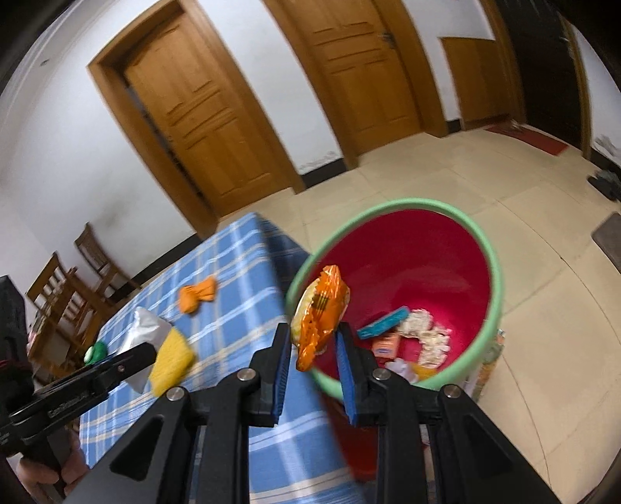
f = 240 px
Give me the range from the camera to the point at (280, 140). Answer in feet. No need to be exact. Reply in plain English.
5 feet from the camera.
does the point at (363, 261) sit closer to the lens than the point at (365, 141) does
yep
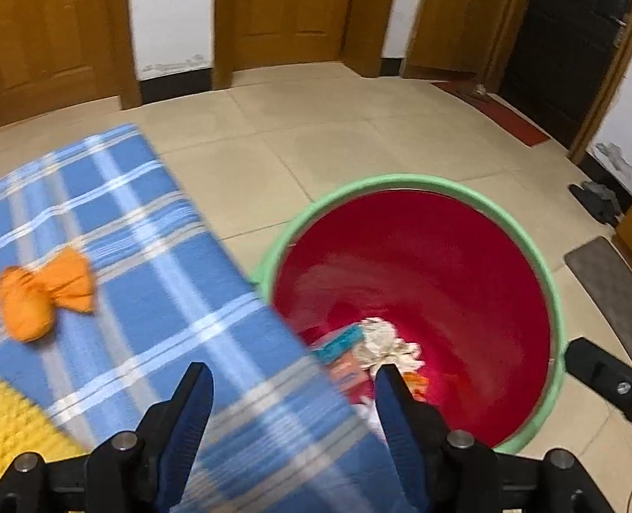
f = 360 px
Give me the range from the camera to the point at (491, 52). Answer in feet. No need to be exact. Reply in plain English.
7 feet from the camera.
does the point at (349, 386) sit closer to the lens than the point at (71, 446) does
nope
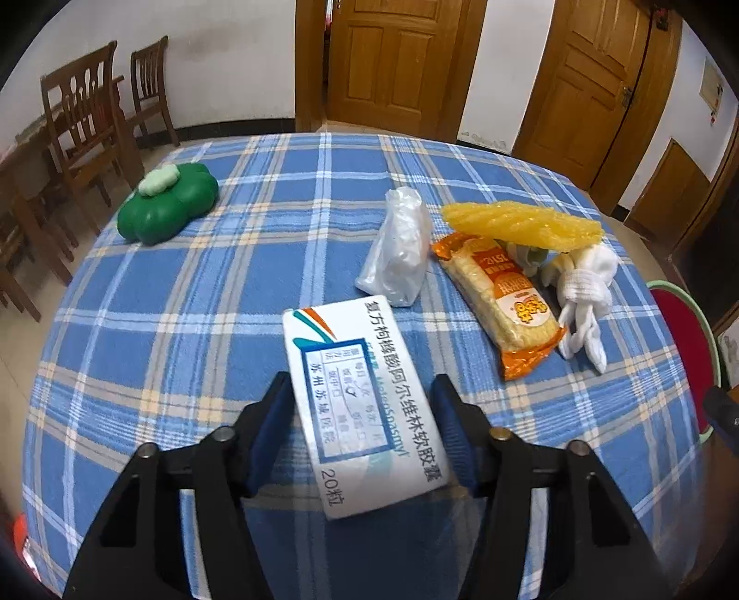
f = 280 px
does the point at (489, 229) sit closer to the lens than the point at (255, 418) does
nope
